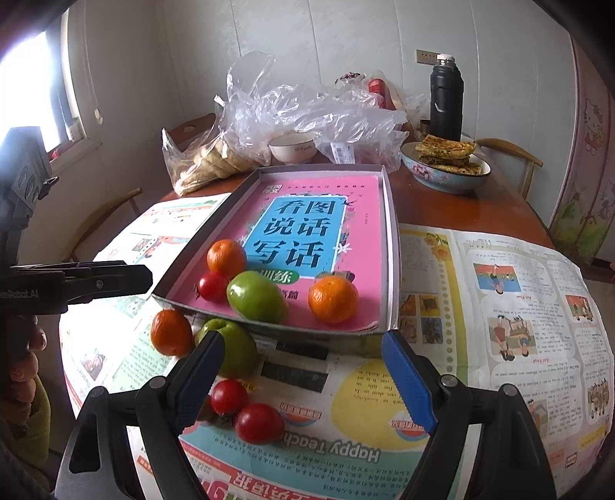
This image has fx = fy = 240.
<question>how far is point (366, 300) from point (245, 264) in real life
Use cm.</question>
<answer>Best guess: 12.4 cm.</answer>
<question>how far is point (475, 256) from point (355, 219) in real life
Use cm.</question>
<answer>Best guess: 16.0 cm.</answer>
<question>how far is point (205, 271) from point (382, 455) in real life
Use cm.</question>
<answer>Best guess: 25.1 cm.</answer>
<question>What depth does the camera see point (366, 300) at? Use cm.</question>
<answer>Point (366, 300) sits about 19.9 cm away.</answer>
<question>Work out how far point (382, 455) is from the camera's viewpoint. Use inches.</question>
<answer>About 4.5 in from the camera.</answer>
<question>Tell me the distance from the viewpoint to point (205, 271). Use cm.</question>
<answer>Around 25.6 cm.</answer>
